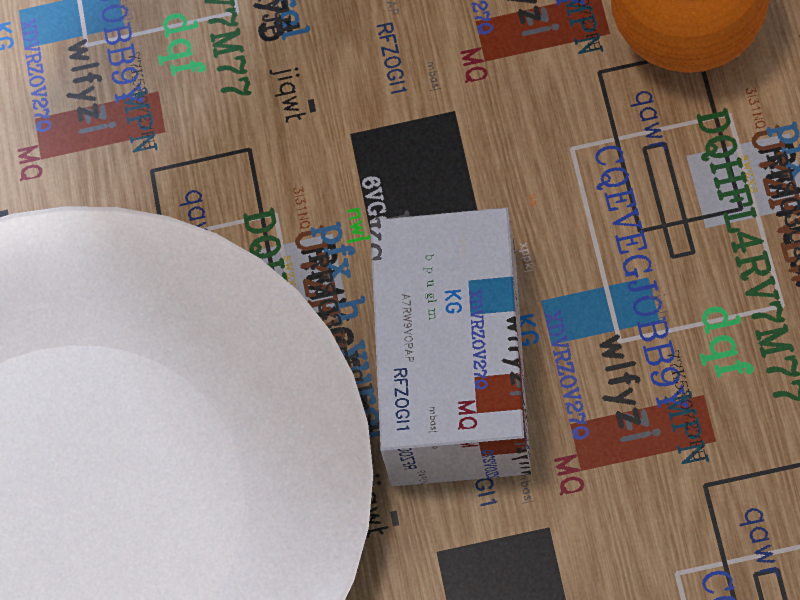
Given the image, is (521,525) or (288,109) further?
(288,109)

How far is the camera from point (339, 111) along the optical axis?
49.10 inches

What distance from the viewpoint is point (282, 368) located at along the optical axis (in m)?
1.179

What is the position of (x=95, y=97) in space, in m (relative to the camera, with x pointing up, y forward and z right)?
(0.088, 1.264, -0.132)

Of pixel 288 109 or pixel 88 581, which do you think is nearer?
pixel 88 581

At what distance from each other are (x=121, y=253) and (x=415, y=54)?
6.19 inches

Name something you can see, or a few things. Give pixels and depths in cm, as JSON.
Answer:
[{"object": "box", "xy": [449, 348], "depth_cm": 114.9}]

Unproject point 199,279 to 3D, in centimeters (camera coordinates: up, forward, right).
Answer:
(0.8, 119.9, -8.3)

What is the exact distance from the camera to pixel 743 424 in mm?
1162

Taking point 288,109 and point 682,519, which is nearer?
point 682,519

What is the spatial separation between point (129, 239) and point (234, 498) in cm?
12.1

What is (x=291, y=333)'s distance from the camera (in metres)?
1.180

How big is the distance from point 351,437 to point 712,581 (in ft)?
0.501

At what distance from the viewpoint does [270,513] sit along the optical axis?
1.160 meters

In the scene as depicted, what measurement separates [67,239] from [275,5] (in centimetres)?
14.8

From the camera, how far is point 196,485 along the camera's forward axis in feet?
3.848

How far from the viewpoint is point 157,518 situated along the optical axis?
1.168 metres

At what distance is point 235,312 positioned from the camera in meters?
1.192
